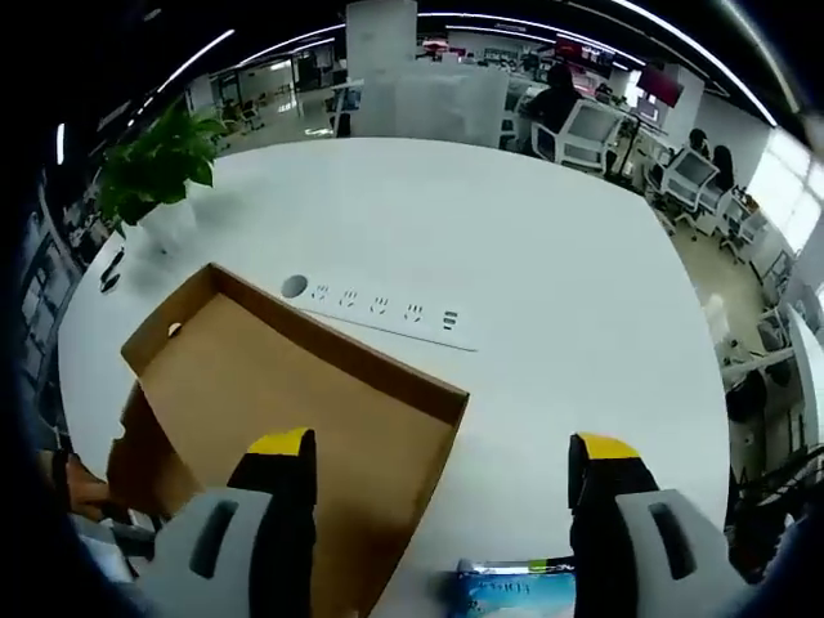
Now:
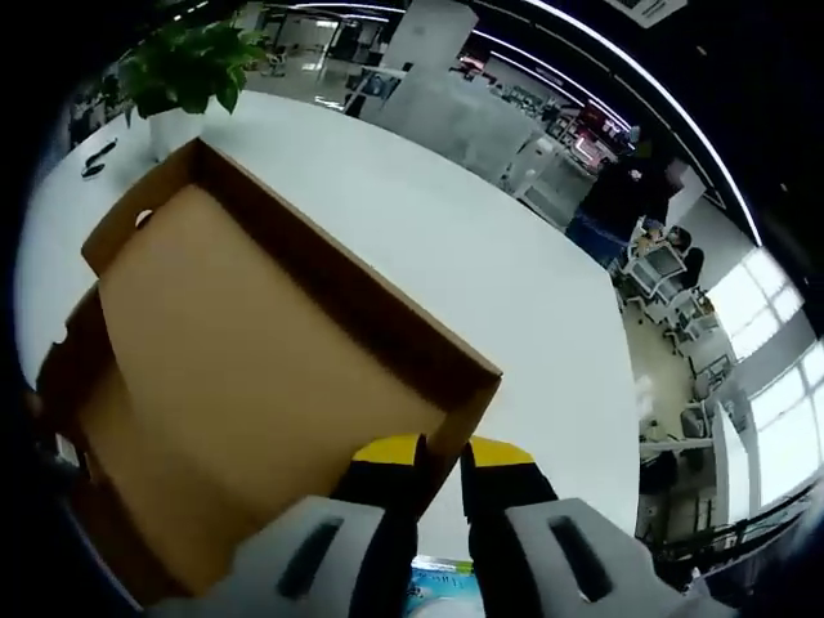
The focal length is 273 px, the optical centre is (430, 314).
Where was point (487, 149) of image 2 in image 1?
[481, 117]
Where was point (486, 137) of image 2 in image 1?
[471, 107]
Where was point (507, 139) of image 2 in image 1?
[492, 101]
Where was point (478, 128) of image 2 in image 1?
[460, 102]
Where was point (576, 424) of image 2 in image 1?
[645, 368]
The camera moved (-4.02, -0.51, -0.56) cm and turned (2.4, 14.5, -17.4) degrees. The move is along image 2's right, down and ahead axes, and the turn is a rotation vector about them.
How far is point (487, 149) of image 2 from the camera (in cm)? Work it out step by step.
In image 1: (481, 117)
Lens distortion: too large to triangulate
Depth by eye ≈ 74.3 cm
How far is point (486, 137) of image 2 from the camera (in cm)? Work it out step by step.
In image 1: (471, 107)
Lens distortion: too large to triangulate
Depth by eye ≈ 72.0 cm
